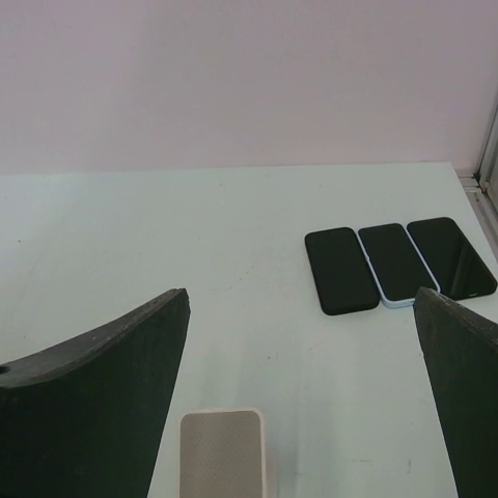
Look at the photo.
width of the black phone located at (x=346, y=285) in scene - 7 centimeters
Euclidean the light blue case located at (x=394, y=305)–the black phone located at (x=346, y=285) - 7 centimeters
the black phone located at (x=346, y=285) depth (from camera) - 53 centimeters
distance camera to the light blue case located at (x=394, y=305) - 51 centimeters
